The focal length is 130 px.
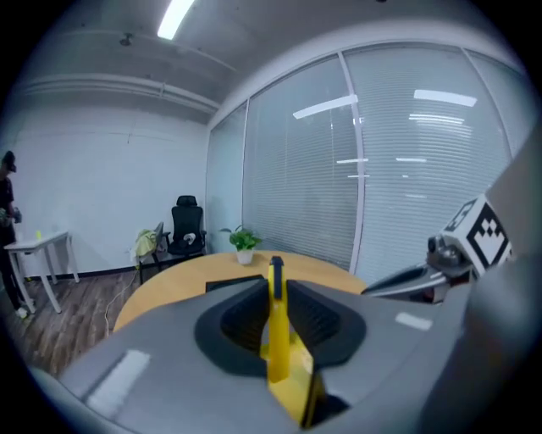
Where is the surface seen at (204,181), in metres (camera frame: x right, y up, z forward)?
(-1.246, 0.631, 2.127)

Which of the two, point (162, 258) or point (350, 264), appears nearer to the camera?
point (350, 264)

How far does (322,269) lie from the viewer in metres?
0.665

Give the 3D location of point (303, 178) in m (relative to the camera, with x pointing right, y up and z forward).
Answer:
(0.223, 0.277, 0.896)

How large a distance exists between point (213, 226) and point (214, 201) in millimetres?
397

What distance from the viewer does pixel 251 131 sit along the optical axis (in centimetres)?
123.2

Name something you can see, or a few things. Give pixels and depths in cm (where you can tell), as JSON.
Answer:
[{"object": "knife", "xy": [277, 339]}, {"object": "black office chair", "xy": [186, 225], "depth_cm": 190.5}]

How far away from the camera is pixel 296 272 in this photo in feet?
2.081

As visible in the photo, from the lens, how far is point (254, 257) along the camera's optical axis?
82.1 centimetres

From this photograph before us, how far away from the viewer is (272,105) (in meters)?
1.034

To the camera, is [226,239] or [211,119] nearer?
[226,239]

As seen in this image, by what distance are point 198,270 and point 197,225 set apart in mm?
1678

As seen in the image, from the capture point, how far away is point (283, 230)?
3.405 feet

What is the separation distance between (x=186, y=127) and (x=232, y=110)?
1095 mm

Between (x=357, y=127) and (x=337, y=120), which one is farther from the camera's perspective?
(x=337, y=120)

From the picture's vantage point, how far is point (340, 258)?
2.469ft

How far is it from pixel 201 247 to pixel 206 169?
1.369m

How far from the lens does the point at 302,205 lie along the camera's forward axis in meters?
0.915
